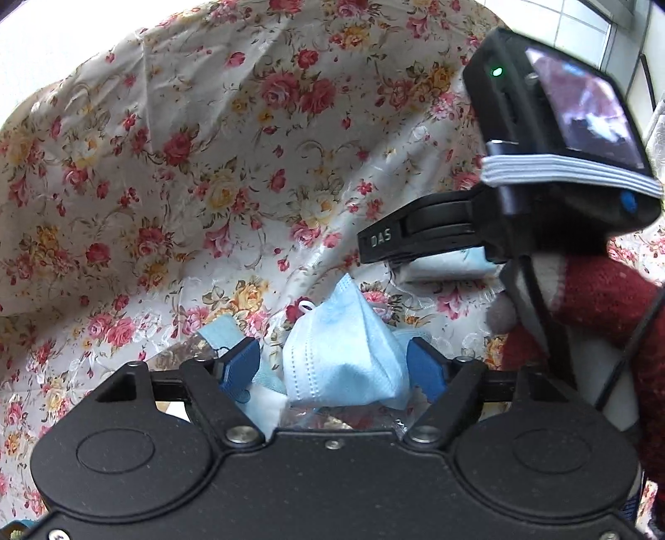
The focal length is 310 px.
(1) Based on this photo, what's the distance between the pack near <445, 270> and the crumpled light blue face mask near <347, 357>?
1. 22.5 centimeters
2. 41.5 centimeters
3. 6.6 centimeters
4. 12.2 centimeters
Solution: 4. 12.2 centimeters
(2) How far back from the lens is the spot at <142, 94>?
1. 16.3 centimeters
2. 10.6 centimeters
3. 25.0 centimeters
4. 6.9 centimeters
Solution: 1. 16.3 centimeters
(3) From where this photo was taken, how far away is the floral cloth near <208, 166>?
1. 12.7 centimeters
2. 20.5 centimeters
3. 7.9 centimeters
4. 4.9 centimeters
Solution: 2. 20.5 centimeters
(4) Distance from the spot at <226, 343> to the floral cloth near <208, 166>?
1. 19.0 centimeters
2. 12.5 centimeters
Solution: 2. 12.5 centimeters
